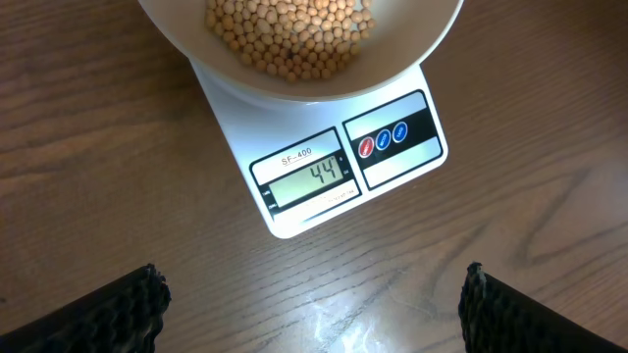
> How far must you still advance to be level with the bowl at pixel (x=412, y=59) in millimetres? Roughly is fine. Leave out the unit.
96
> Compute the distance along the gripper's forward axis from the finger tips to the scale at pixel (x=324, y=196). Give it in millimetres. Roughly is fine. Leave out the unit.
134
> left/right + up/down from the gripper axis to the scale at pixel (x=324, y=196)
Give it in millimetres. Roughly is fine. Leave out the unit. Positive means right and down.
[6, 44]
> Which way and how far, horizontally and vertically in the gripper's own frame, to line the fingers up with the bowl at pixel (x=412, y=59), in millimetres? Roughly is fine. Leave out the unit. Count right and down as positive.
[48, -55]
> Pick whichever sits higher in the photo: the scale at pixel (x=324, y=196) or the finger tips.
the scale at pixel (x=324, y=196)
